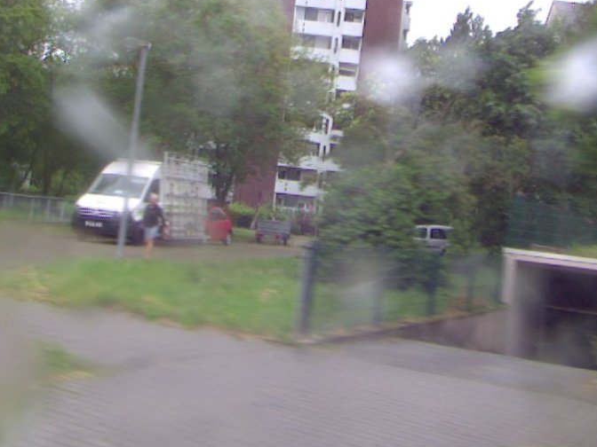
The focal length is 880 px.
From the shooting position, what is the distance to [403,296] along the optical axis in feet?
53.8

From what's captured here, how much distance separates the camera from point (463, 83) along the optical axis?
136 feet

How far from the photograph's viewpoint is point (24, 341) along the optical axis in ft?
23.6

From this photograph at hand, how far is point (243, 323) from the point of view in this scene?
10181mm

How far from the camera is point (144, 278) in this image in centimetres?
1520

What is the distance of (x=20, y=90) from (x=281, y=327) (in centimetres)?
3384

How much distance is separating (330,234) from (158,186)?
10.3 meters

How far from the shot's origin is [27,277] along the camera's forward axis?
42.5ft

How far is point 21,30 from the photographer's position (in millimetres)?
38491

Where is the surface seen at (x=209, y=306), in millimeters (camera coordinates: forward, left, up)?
(11036, 1125, -1003)

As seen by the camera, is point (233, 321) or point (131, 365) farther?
point (233, 321)

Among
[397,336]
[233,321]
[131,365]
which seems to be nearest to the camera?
[131,365]

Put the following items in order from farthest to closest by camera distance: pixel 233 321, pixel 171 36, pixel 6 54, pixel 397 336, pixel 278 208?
pixel 278 208 → pixel 6 54 → pixel 171 36 → pixel 397 336 → pixel 233 321

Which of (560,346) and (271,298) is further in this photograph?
(560,346)

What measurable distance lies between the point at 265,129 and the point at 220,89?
10.6 feet

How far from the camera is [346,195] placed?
64.2 ft

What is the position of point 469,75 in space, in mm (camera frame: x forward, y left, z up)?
(41621, -8066, 6746)

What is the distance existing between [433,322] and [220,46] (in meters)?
19.7

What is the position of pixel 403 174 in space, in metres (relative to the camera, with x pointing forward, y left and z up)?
(19.92, -2.38, 1.07)

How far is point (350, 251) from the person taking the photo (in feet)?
60.7

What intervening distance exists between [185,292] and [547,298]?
12398mm

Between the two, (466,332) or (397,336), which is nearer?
(397,336)

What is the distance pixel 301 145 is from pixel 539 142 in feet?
35.3
